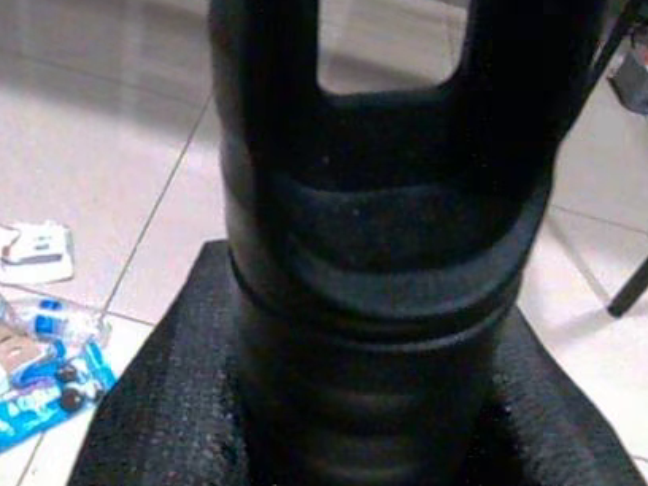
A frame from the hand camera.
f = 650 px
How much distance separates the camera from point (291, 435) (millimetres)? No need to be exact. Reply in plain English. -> 61 mm or so.
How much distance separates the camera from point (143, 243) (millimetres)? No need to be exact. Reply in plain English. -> 936 mm or so.
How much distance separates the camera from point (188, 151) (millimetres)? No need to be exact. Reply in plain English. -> 1101 mm or so.
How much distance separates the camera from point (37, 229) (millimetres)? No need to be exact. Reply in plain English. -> 882 mm or so.
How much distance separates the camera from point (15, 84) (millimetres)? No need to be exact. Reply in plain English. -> 1108 mm or so.
